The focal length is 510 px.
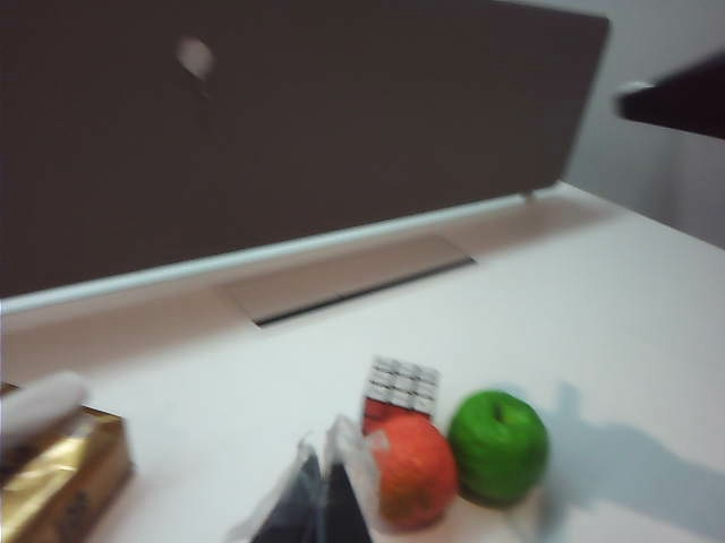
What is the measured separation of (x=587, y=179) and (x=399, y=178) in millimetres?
737

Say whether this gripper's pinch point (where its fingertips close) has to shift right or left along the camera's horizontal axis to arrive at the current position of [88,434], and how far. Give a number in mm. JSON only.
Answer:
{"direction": "left", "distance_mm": 180}

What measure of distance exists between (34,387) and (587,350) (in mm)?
556

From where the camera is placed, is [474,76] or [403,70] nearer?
[403,70]

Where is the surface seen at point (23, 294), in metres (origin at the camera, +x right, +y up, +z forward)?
(-0.349, -0.022, 0.517)

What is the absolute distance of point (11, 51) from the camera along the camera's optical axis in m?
0.413

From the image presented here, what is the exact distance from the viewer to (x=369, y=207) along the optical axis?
0.764m

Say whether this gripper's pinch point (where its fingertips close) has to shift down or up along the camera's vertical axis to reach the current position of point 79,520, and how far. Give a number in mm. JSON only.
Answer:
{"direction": "down", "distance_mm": 122}

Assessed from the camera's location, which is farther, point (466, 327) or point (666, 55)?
point (666, 55)

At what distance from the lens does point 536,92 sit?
2.868ft

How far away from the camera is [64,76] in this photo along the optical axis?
44.5 cm

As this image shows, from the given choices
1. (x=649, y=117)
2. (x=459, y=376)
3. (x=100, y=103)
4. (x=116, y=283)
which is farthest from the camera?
(x=116, y=283)

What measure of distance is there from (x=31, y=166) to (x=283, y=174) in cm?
26.4

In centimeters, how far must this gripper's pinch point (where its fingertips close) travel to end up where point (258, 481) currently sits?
34.0

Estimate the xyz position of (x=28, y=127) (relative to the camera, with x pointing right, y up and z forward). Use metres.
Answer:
(-0.298, 0.127, 0.448)

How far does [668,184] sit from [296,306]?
0.983 metres

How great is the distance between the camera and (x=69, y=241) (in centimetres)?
51.9

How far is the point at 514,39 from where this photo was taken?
2.545 ft

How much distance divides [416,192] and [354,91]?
0.219 meters

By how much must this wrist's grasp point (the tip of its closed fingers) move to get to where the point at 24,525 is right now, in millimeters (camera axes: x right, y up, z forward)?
(-187, -105, 193)

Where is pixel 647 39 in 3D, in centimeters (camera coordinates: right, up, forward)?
(61.1, 52.1, 114.7)

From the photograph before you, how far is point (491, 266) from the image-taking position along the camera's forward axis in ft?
2.546

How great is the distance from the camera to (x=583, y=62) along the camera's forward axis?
917 millimetres

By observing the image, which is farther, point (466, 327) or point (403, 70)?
point (403, 70)

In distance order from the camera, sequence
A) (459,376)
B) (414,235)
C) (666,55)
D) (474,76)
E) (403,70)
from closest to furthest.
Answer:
(459,376) → (403,70) → (474,76) → (414,235) → (666,55)

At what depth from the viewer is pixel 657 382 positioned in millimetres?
584

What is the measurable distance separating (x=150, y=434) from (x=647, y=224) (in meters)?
0.984
